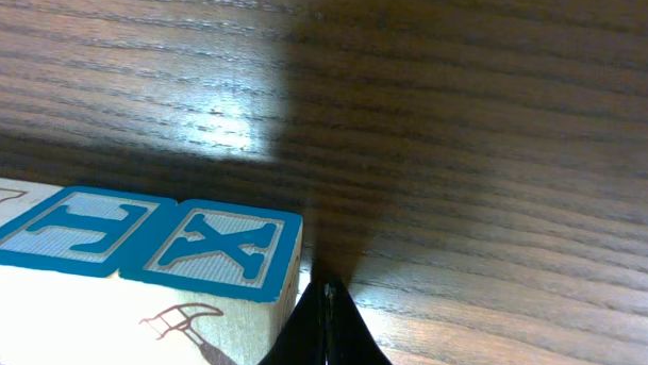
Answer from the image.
Now find how far the spot at pixel column 513, row 212 is from the spot at pixel column 457, row 204. I need it in metres. -> 0.013
how far is the spot at pixel column 265, row 98 from the spot at pixel column 621, row 358 in real life
I need it in metres. -> 0.121
Camera distance of the spot at pixel column 621, row 358, in metres? -> 0.098
Is the camera more than 0.04 meters away from the spot at pixel column 265, row 98? True or false? -> true
What's the distance to the spot at pixel column 513, row 212 from the camera position, in metres? -> 0.081
distance camera the spot at pixel column 22, row 79
I need it in metres. -> 0.078
